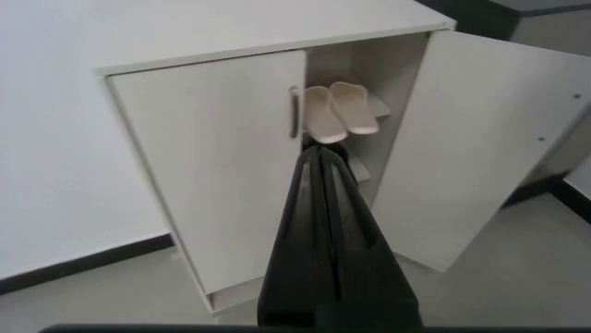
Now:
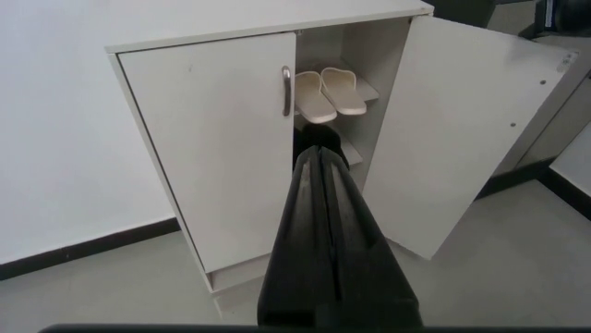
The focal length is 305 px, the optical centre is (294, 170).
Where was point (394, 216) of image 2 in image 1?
[404, 236]
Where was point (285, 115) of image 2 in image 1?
[292, 137]
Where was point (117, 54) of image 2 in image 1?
[108, 76]
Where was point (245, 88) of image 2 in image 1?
[249, 109]
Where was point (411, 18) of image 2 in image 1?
[430, 32]
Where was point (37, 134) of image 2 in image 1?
[29, 149]
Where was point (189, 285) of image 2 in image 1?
[189, 303]
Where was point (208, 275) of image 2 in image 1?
[208, 296]
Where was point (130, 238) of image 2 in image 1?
[128, 253]
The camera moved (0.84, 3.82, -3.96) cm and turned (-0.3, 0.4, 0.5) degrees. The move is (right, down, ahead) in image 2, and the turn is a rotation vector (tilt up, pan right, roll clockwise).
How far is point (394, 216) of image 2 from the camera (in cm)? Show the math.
Same point in image 1: (404, 236)
Lens distortion: small
Without the rotation = (404, 236) rotated by (0.3, -0.4, -0.5) degrees = (402, 233)
Shift in y = 233 - 216 = 17 px
Pixels from centre = 233 - 170 = 63 px
Depth = (focal length × move down - pixels from centre × move ahead) / shift = (305 × 3.82 - 63 × (-3.96)) / 17 = (1165.1 - (-249.48)) / 17 = 1414.58 / 17 = 83.2 cm
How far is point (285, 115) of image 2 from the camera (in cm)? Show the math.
Same point in image 1: (292, 137)
Lens distortion: small
Without the rotation = (292, 137) rotated by (0.3, -0.4, -0.5) degrees = (290, 135)
Shift in y = 135 - 115 = 20 px
Pixels from centre = 135 - 170 = -35 px
Depth = (focal length × move down - pixels from centre × move ahead) / shift = (305 × 3.82 - (-35) × (-3.96)) / 20 = (1165.1 - 138.6) / 20 = 1026.5 / 20 = 51.3 cm
